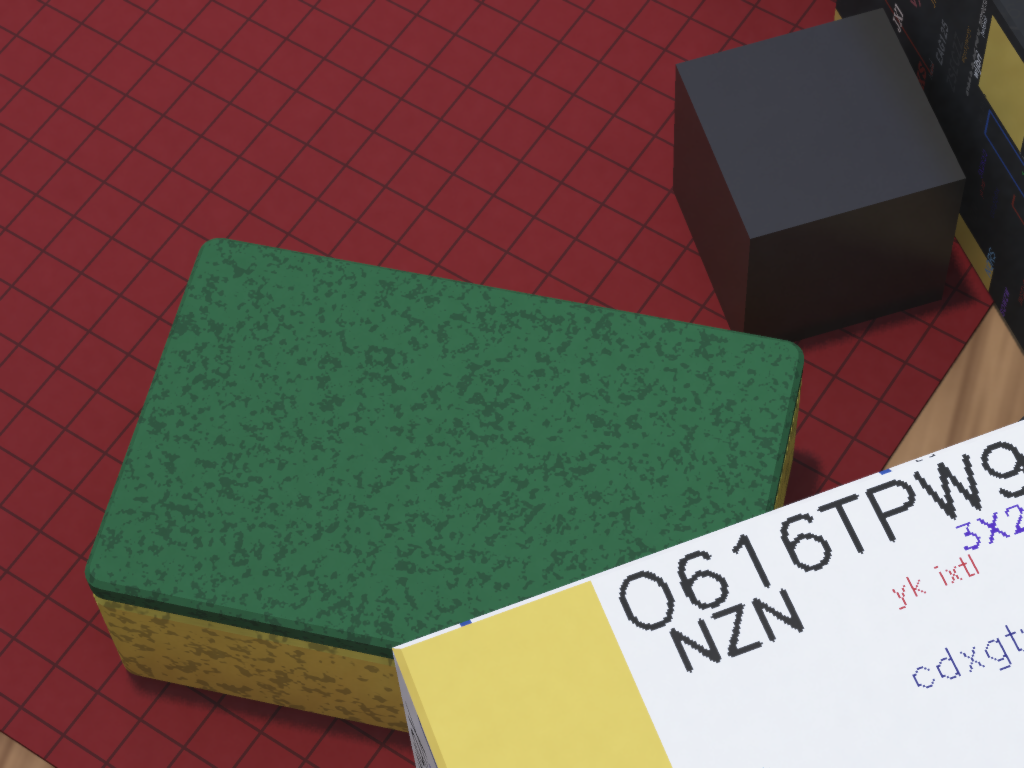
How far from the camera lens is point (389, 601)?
1.321ft

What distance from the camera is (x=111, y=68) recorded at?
1.664ft

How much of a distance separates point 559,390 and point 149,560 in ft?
0.242

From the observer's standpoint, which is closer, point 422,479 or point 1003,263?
point 422,479

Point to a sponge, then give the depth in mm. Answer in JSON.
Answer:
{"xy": [409, 467], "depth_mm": 415}

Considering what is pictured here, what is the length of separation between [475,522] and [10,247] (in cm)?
12.9

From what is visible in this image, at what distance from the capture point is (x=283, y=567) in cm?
40.7

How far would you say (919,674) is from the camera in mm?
256

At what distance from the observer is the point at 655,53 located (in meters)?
0.503

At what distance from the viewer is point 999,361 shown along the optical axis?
1.528 feet

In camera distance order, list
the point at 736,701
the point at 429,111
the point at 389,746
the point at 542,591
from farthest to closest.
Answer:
1. the point at 429,111
2. the point at 389,746
3. the point at 542,591
4. the point at 736,701

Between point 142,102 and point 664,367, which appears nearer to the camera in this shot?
point 664,367

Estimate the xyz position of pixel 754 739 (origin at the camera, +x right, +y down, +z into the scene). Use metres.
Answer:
(0.025, 0.036, 0.253)

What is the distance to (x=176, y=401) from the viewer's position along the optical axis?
0.423m

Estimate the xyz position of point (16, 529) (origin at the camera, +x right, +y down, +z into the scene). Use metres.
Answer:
(-0.090, 0.026, 0.455)

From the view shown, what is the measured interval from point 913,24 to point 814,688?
229 mm

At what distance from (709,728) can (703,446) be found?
163 millimetres

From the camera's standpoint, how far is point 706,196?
0.458m
